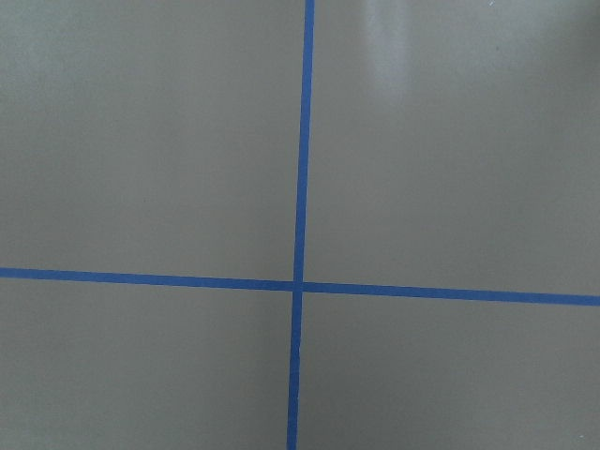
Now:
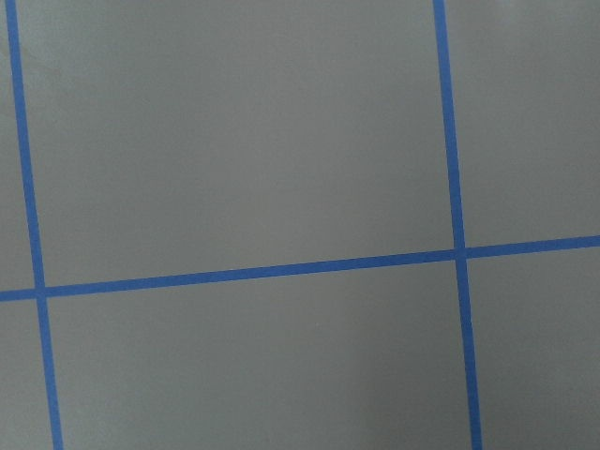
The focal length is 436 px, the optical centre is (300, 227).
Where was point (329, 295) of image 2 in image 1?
[175, 309]
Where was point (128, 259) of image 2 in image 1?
[3, 251]
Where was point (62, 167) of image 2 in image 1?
out of view
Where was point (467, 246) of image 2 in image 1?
[304, 280]
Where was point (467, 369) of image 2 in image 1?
[290, 397]
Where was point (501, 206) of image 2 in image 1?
[339, 249]
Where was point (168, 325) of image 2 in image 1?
[26, 316]
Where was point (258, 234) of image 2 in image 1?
[120, 245]
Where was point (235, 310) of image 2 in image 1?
[88, 311]
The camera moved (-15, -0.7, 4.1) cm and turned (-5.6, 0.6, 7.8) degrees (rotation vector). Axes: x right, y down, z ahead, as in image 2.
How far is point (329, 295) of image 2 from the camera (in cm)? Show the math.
Match in image 1: (175, 309)
Lens distortion: small
Without the rotation = (175, 309) rotated by (5.6, -0.6, -7.8) degrees = (181, 282)
Shift in x = 181 - 329 = -148 px
Pixels from centre = 181 - 300 = -119 px
Depth = (focal length · move right - pixels from centre · move ahead) / shift = (436 · (-15) - (-119) · 4.1) / (-148) = (-6540 - (-487.9)) / (-148) = -6052.1 / (-148) = 40.9 cm
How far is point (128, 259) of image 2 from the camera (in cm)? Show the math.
Match in image 1: (3, 251)
Lens distortion: small
Without the rotation = (3, 251) rotated by (5.6, -0.6, -7.8) degrees = (1, 249)
Shift in x = 1 - 128 = -127 px
Pixels from centre = 1 - 300 = -299 px
Depth = (focal length · move right - pixels from centre · move ahead) / shift = (436 · (-15) - (-299) · 4.1) / (-127) = (-6540 - (-1225.9)) / (-127) = -5314.1 / (-127) = 41.8 cm
